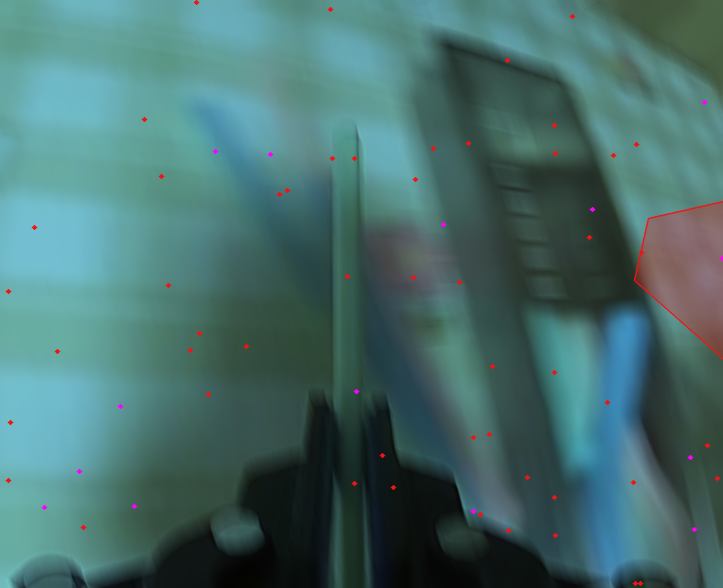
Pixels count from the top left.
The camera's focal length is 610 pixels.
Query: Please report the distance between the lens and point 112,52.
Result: 222 mm
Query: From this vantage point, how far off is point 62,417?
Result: 165 mm
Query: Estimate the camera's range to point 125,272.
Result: 192 mm
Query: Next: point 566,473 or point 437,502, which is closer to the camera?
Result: Point 437,502
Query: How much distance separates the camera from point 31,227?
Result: 180 mm
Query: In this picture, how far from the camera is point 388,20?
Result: 320 mm
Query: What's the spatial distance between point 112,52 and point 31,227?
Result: 88 mm
